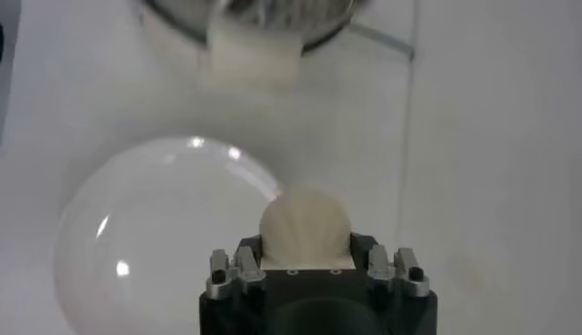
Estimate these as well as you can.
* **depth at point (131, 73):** 16.0 inches
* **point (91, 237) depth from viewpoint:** 15.0 inches
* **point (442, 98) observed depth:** 19.3 inches
